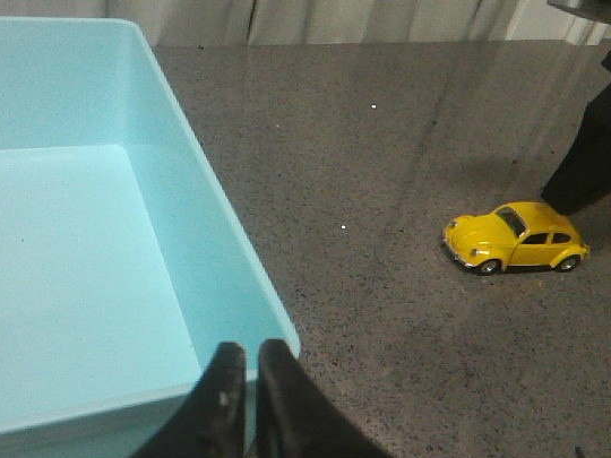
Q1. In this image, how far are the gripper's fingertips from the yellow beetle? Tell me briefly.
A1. Roughly 35.5 cm.

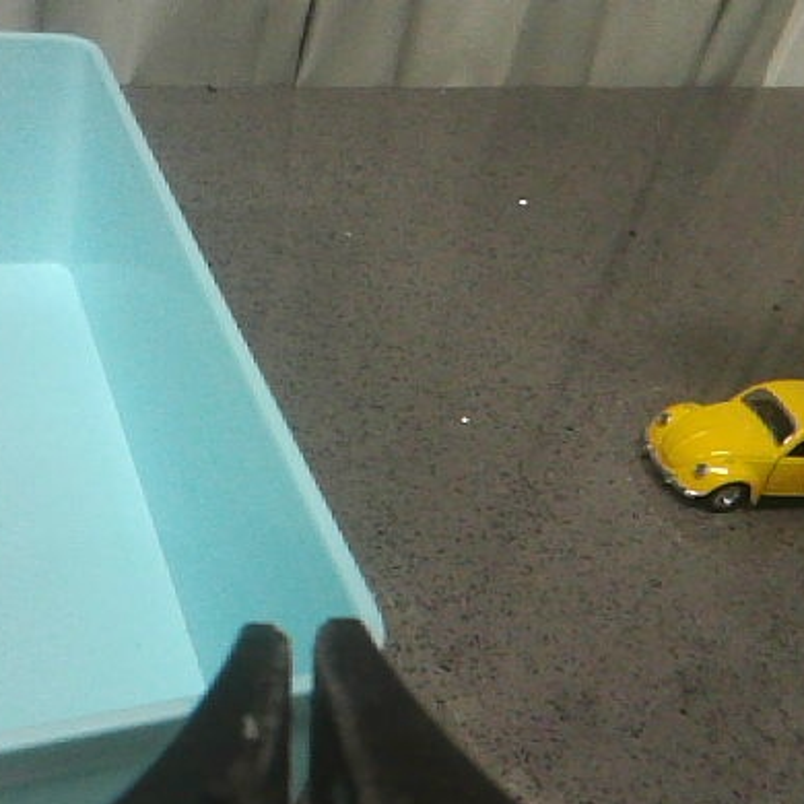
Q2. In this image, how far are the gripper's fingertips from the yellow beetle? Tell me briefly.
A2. Roughly 35.5 cm.

